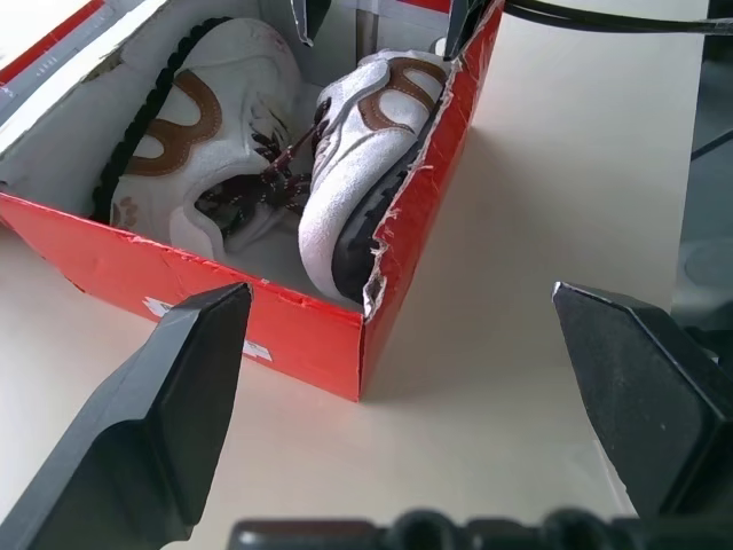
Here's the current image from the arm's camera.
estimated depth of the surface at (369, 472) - 19.9 centimetres
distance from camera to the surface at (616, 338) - 7.9 centimetres
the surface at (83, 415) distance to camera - 6.1 centimetres
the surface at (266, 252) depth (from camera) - 25.0 centimetres
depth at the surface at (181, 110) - 22.0 centimetres
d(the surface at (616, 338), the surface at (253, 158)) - 18.5 centimetres
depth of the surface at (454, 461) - 20.1 centimetres
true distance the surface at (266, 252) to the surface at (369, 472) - 12.5 centimetres
